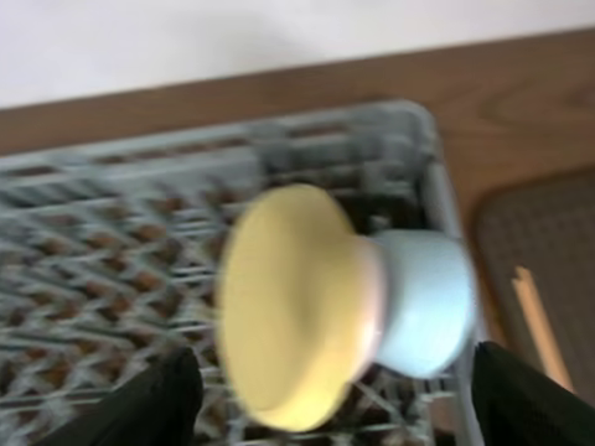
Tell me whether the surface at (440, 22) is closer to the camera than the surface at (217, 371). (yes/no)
no
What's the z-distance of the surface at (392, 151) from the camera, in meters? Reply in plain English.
Relative to the camera, the surface at (392, 151) sits at a depth of 0.408 metres.
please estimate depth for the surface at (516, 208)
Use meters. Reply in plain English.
The distance from the camera to the surface at (516, 208) is 0.408 metres.
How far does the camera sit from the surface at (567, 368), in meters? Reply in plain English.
The camera is separated from the surface at (567, 368) by 0.348 metres.
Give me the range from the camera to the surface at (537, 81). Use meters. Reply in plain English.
The scene depth at the surface at (537, 81) is 0.462 metres.
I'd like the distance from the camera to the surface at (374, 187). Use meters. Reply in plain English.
The distance between the lens and the surface at (374, 187) is 0.421 metres.
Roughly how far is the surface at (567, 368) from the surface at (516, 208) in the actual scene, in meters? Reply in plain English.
The surface at (567, 368) and the surface at (516, 208) sit about 0.161 metres from each other.
